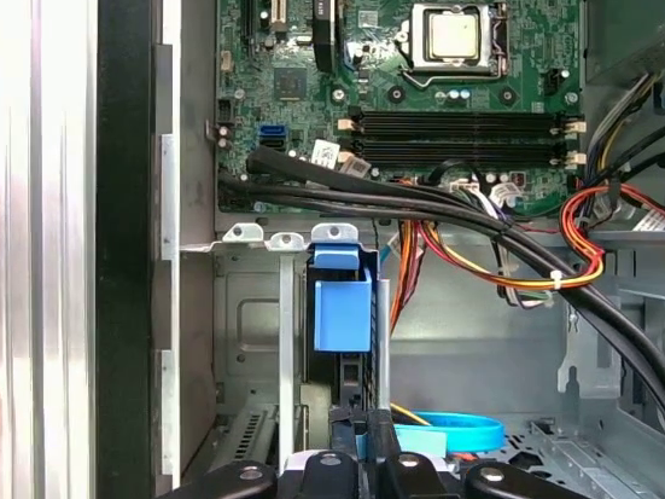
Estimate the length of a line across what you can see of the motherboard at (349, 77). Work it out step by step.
True span ≈ 24.5 cm
Opposite edges: (217, 77), (579, 77)
Span in the image = 579 - 217 = 362 px
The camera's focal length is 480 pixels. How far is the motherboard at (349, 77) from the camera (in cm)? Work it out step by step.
Depth = focal length · true span / span in the image = 480 · 24.5 / 362 = 32.5 cm
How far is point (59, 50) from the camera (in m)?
0.335
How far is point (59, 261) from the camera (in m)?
0.334
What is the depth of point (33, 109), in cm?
33.4
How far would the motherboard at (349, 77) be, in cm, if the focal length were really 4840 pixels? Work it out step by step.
Depth = focal length · true span / span in the image = 4840 · 24.5 / 362 = 327.6 cm
